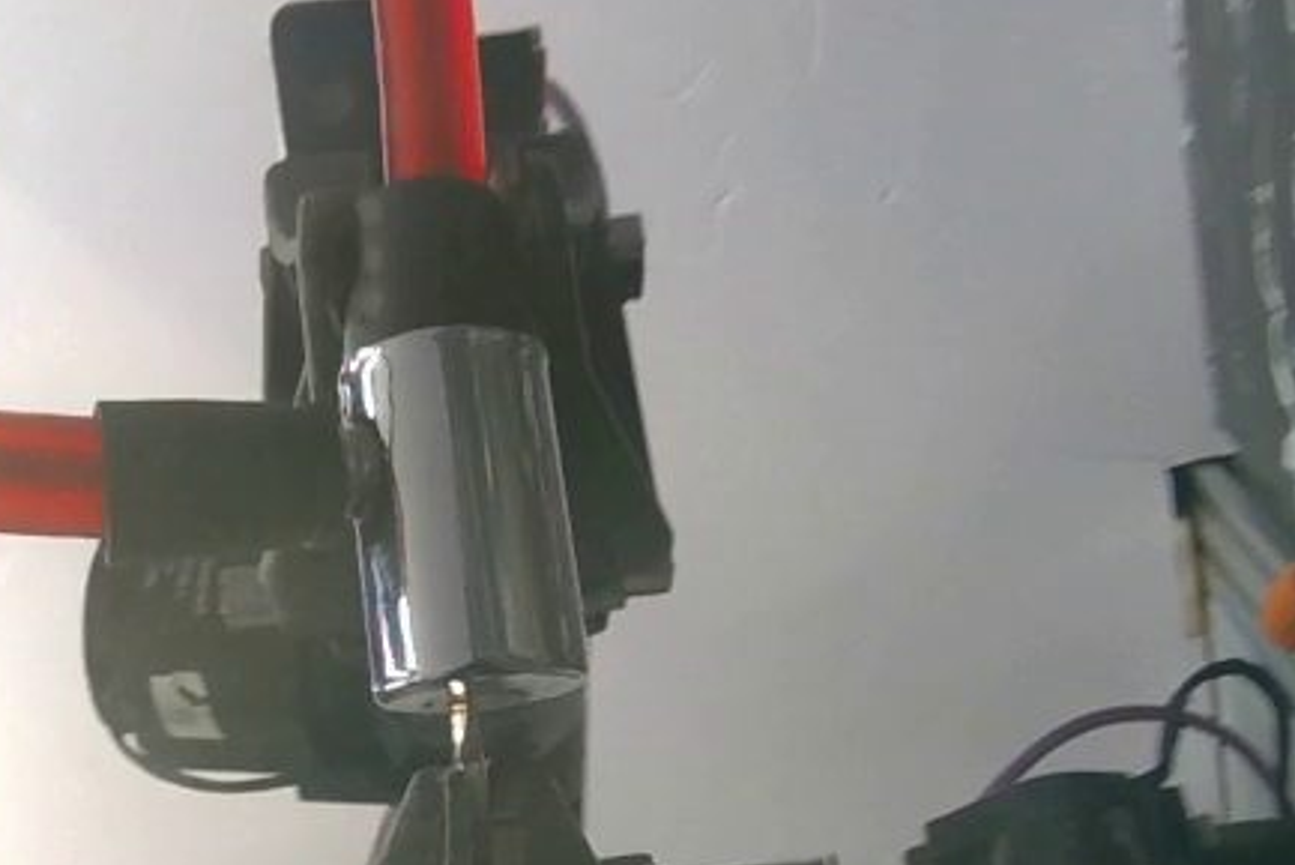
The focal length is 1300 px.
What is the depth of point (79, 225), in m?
0.744
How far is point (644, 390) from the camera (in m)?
0.711
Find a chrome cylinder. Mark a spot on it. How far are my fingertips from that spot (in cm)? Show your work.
Where the fingertips would meet: pixel (442, 777), depth ≈ 14.9 cm
Chrome cylinder: pixel (459, 504), depth ≈ 14.5 cm
Forward = object depth - fingertip depth = 14.5 - 14.9 = -0.4 cm
Right of the fingertips ≈ 0.2 cm
Down from the fingertips ≈ -3.1 cm
Distance = √(forward² + right² + down²) = √((-0.4)² + 0.2² + (-3.1)²) = 3.1 cm
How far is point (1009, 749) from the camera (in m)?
0.745
